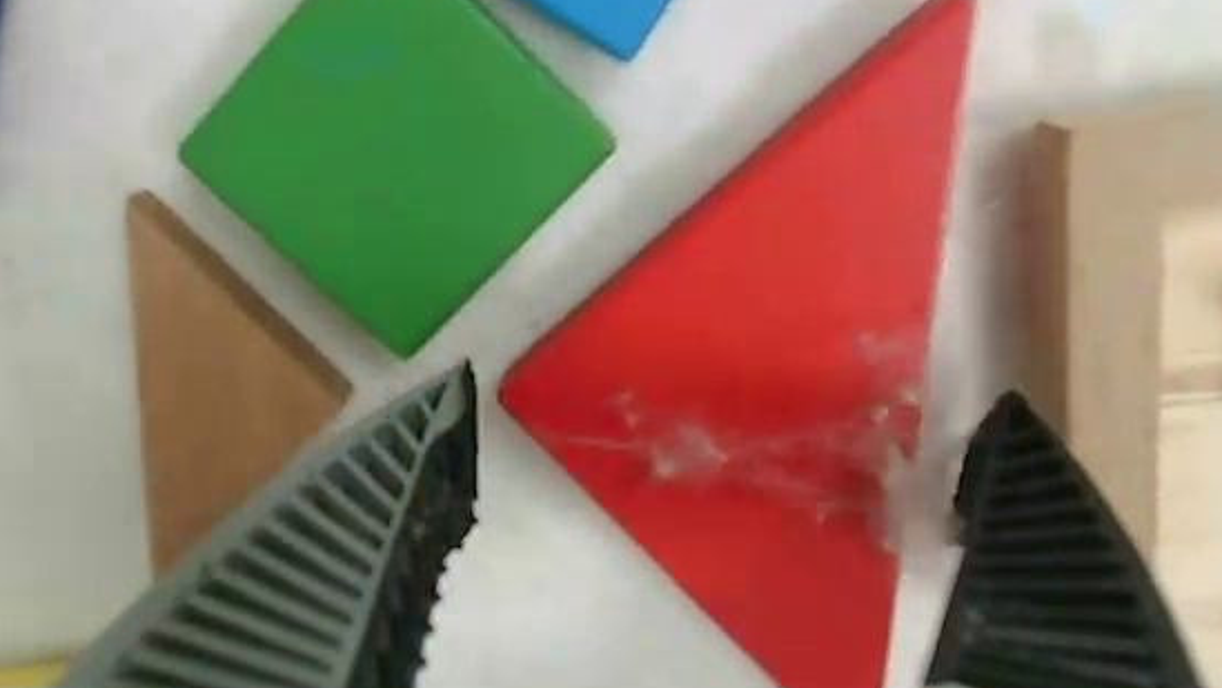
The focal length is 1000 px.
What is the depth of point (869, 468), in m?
0.124
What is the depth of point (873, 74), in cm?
11.1
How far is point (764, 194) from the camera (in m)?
0.115
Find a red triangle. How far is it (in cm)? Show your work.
Position in the image: (800, 248)
Endpoints: (562, 325), (921, 374)
Apparent size = sqrt((921 - 562)**2 + (374 - 325)**2) = 362 px
Physical size ~ 4.3 cm
Depth = focal length * physical size / apparent size = 1000 * 4.3 / 362 = 11.9 cm
